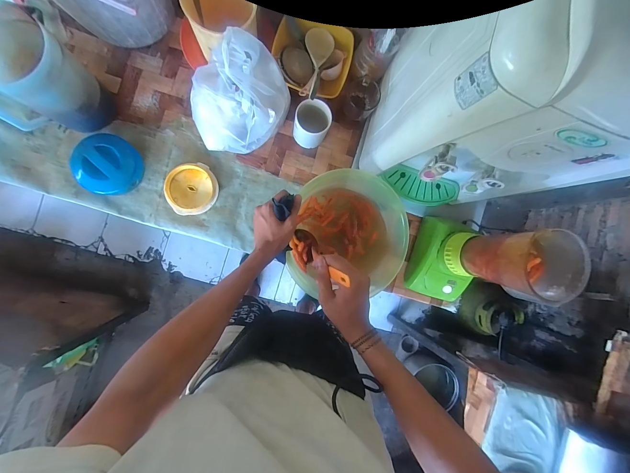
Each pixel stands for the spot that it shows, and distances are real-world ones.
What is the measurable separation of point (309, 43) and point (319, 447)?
76.9cm

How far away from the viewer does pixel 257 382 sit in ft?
1.333

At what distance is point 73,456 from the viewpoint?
0.688 feet

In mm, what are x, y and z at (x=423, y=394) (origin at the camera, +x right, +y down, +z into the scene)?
(151, 220, 387)

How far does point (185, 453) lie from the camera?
0.819ft

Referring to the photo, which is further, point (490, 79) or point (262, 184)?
point (262, 184)

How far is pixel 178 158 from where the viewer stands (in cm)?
66.4

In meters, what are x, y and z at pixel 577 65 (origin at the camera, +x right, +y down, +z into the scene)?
(0.235, -0.153, 0.249)

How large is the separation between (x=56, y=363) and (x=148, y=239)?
607 mm

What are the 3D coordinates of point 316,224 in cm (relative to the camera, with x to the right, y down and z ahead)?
(0.4, -2.8, 67.0)

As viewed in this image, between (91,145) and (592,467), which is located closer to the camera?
(91,145)

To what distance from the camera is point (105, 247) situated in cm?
138.0

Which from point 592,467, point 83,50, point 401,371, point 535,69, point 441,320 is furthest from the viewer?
point 441,320

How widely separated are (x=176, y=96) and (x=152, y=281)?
3.515 feet

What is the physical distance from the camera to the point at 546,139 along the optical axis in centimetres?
34.3

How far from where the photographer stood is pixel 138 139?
2.128 feet

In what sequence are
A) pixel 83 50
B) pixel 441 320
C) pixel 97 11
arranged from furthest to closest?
1. pixel 441 320
2. pixel 83 50
3. pixel 97 11

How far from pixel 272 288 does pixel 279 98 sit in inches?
42.32

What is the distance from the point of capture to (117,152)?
23.53 inches

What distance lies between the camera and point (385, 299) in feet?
5.207

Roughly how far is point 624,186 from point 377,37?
4.591 feet

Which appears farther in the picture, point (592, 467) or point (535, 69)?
point (592, 467)

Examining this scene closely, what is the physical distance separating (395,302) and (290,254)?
117.4cm
